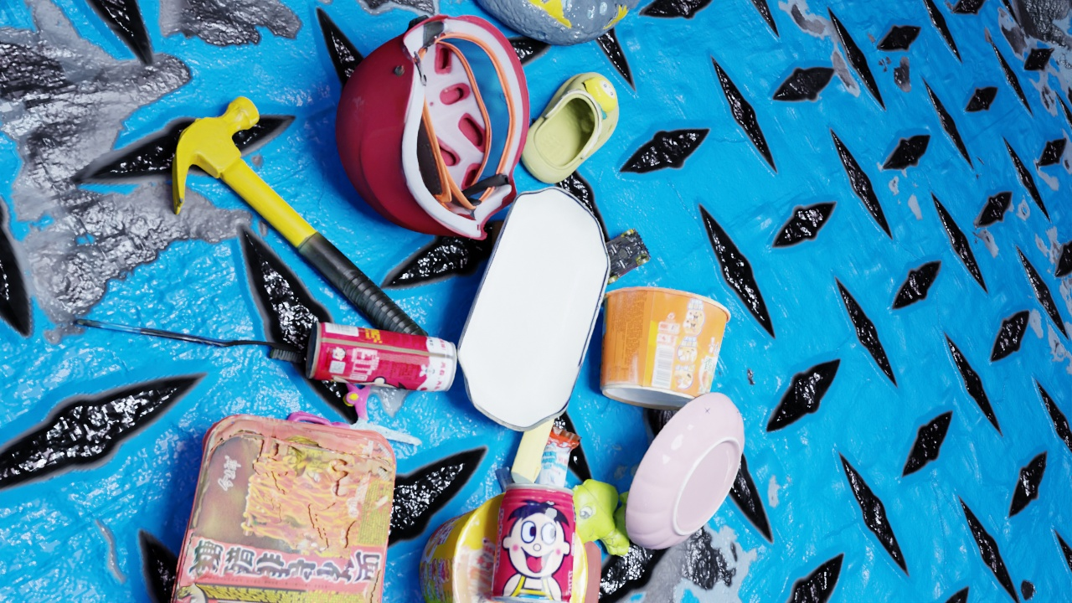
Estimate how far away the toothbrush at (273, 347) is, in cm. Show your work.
Edges: (75, 320), (304, 358)
Physical size across the line of sight ≈ 20.6 cm
Size in the image = √((304 − 75)² + (358 − 320)²) = 232 px
Focal length ≈ 770 px
Depth = focal length × physical size / size in the image = 770 × 20.6 / 232 = 68.4 cm
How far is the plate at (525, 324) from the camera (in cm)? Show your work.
Edges: (575, 196), (494, 421)
Physical size across the line of sight ≈ 25.7 cm
Size in the image = √((575 − 494)² + (421 − 196)²) = 239 px
Depth = focal length × physical size / size in the image = 770 × 25.7 / 239 = 82.8 cm
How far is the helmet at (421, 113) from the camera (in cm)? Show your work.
Edges: (438, 14), (438, 236)
Physical size across the line of sight ≈ 22.9 cm
Size in the image = 236 − 14 = 222 px
Depth = focal length × physical size / size in the image = 770 × 22.9 / 222 = 79.4 cm
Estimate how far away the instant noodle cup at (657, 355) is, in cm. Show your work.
Edges: (601, 346), (721, 346)
Physical size across the line of sight ≈ 13.7 cm
Size in the image = 721 − 601 = 120 px
Depth = focal length × physical size / size in the image = 770 × 13.7 / 120 = 87.9 cm
